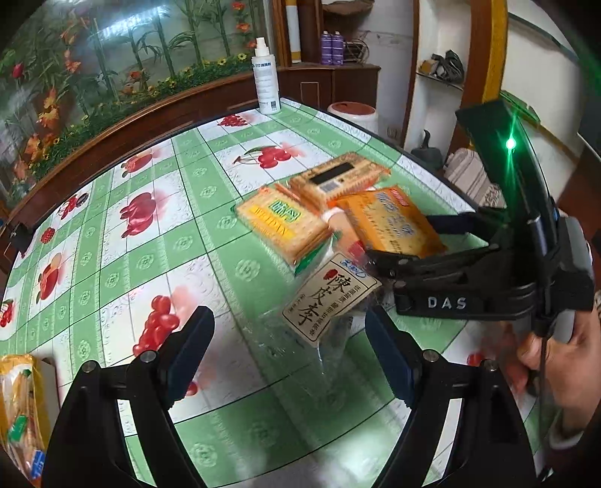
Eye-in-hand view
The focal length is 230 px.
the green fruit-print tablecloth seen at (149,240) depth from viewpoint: 23 cm
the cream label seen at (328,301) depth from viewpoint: 14 cm
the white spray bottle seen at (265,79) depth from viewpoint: 37 cm
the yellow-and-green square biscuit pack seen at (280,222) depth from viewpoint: 21 cm
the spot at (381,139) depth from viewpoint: 30 cm
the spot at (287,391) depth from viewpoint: 14 cm
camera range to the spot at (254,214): 22 cm
